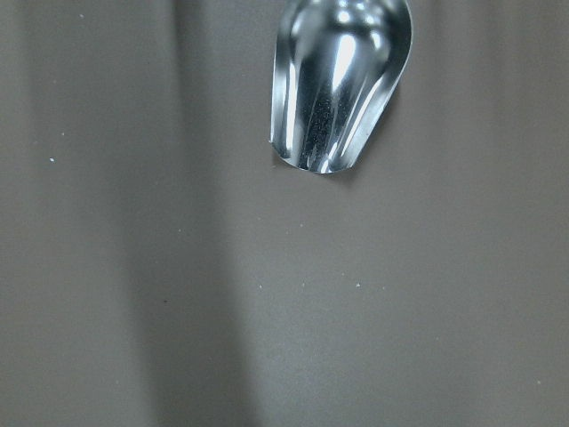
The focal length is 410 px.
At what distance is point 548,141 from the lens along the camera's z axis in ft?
1.105

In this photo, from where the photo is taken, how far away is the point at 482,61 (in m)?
0.332

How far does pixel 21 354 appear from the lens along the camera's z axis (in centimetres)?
35.0

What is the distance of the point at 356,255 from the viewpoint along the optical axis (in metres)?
0.344

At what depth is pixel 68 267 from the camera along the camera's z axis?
34.5cm

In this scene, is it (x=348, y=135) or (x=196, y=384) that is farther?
(x=196, y=384)

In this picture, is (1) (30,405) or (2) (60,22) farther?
(1) (30,405)

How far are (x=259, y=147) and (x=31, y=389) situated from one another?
0.285m

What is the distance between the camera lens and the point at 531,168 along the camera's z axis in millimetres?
339

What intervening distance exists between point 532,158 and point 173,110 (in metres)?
0.297

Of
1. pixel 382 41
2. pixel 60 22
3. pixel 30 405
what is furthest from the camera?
pixel 30 405

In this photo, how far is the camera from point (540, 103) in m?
0.334

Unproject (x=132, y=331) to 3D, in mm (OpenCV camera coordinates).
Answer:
(-130, 101, 349)

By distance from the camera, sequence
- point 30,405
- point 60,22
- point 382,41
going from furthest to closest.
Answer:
point 30,405 > point 60,22 > point 382,41

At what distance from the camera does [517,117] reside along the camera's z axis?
1.100 feet

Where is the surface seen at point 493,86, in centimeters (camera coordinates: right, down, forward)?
(16.9, -10.2, 33.4)

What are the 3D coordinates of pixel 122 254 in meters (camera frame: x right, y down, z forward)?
(-0.137, 0.036, 0.344)

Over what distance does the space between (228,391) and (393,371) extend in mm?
143

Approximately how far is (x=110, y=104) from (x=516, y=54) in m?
0.332

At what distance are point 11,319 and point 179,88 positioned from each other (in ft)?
0.794

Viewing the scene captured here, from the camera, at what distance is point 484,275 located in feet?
1.133

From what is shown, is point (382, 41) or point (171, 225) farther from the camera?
point (171, 225)

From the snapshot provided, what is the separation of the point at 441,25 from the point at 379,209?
6.14 inches
